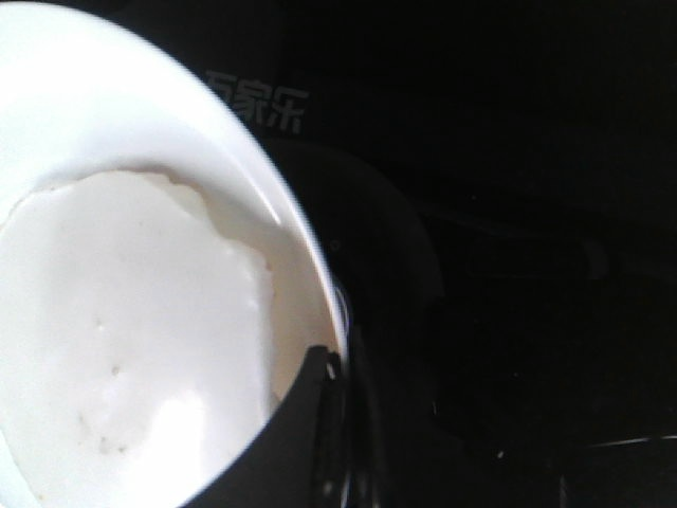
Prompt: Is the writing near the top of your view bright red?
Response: No, it's grey.

Prompt: Check which of the spot near [128, 319] and point [277, 489] is farther from the camera.
Response: the spot near [128, 319]

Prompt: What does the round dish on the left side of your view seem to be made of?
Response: It seems to be made of glazed ceramic.

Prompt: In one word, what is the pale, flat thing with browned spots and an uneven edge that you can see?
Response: Food

Prompt: Find out if the plate near [116, 86] is farther than 6 centimeters from the camera
Yes or no?
Response: yes

Prompt: Can you see whether point [214, 42] or point [102, 245] is farther from the camera?
Response: point [214, 42]

